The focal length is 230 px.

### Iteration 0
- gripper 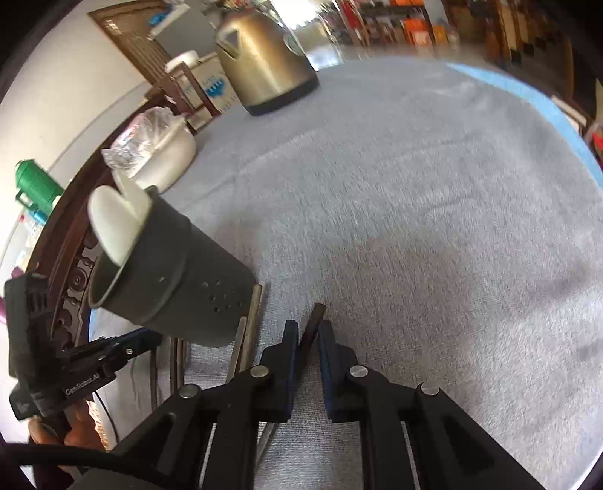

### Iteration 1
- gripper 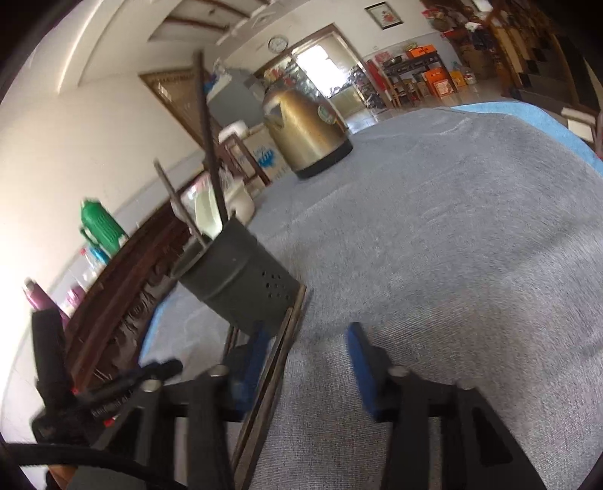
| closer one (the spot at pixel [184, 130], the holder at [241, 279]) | The holder at [241, 279]. |
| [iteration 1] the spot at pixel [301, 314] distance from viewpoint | 199 mm. |
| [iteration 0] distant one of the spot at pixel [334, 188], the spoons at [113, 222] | The spot at pixel [334, 188]. |
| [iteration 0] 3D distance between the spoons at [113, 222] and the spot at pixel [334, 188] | 162 mm. |
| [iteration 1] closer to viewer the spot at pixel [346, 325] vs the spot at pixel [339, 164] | The spot at pixel [346, 325]. |
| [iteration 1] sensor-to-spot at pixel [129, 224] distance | 1342 mm. |
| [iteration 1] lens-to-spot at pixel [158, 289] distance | 558 mm. |
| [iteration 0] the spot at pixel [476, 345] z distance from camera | 92 mm. |
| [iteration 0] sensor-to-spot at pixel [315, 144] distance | 231 mm. |
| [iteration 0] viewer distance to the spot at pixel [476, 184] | 130 mm. |
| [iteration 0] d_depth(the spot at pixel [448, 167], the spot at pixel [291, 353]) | 52 mm. |
